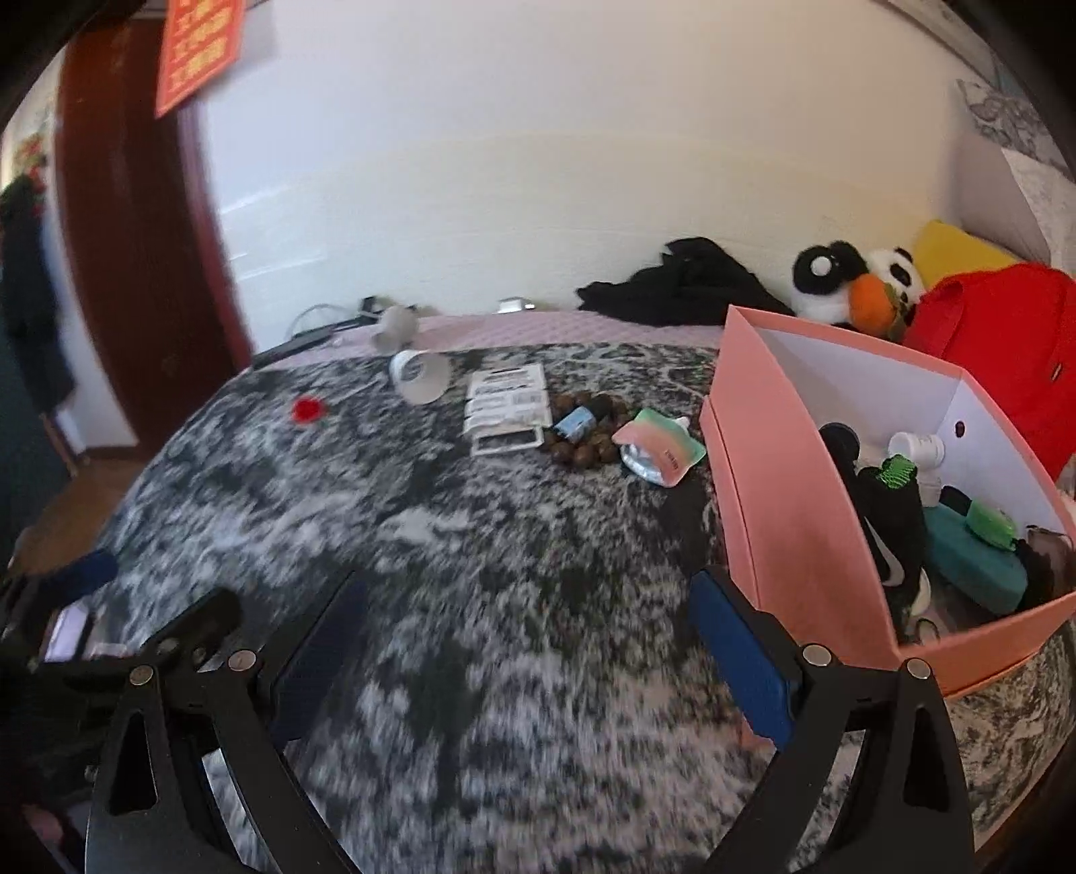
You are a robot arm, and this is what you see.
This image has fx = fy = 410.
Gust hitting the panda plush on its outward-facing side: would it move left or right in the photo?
left
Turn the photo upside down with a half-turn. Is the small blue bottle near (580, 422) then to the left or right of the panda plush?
right
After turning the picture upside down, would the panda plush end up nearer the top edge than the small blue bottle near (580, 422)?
no
